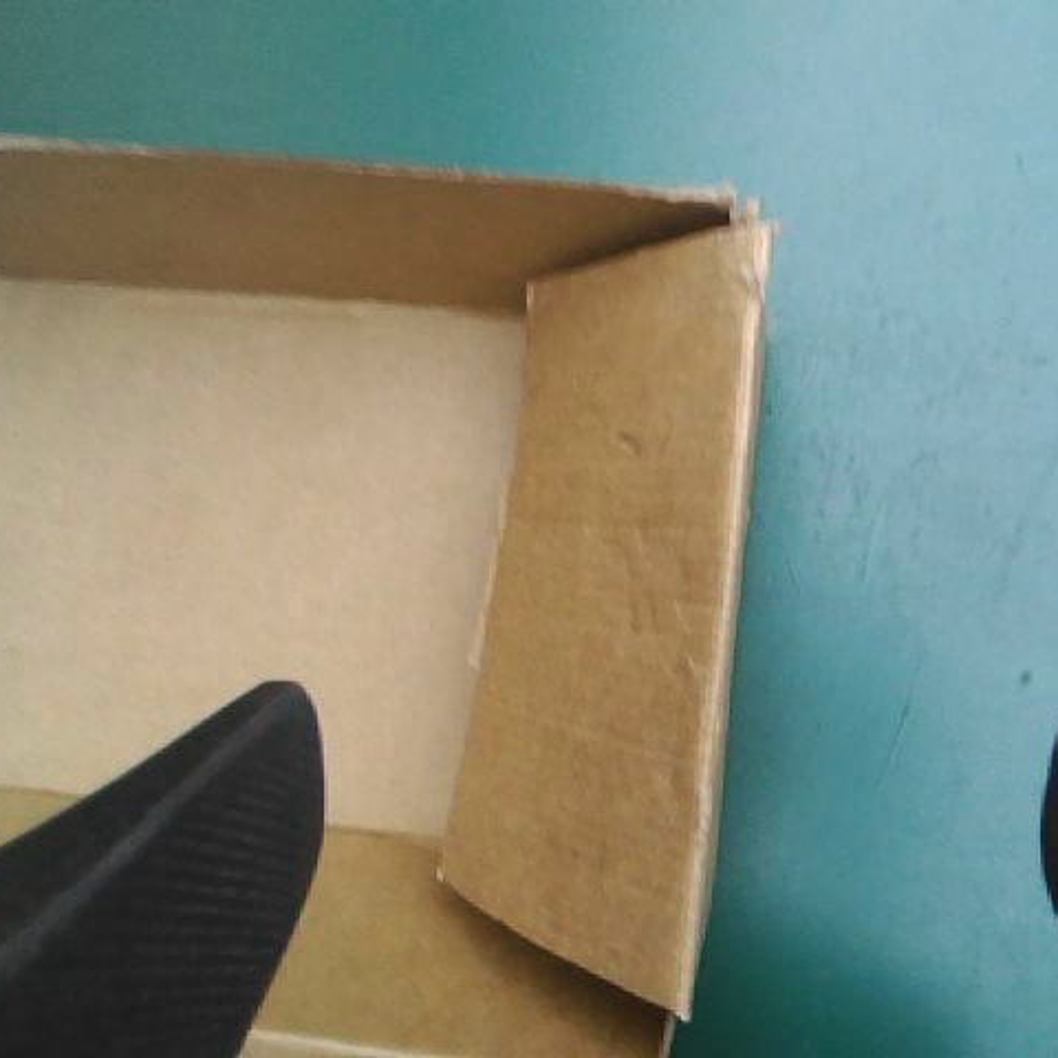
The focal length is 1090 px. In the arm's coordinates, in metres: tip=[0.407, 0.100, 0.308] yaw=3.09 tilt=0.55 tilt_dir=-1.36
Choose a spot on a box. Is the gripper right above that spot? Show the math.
Box: pixel (391, 439)
Spot straight below the gripper: (785, 699)
Gap right in the image ~ -0.132 m
Gap up in the image ~ 0.083 m
Image right, in the arm's axes = (cos(yaw), sin(yaw)) = (cos(3.09), sin(3.09)) = (-0.999, 0.052)
Image up, in the arm's axes = (-sin(yaw), cos(yaw)) = (-0.052, -0.999)
Move = gap right * image right + gap up * image up = -0.132 * (-0.999, 0.052) + 0.083 * (-0.052, -0.999) = (0.128, -0.090) m
Target = tip + move = (0.407, 0.100) + (0.128, -0.090) = (0.535, 0.010) m
Distance to move = sqrt(0.128**2 + (-0.090)**2) = 0.156 m
Lined up (within 0.02 m)? 0.156 >= 0.02, so no
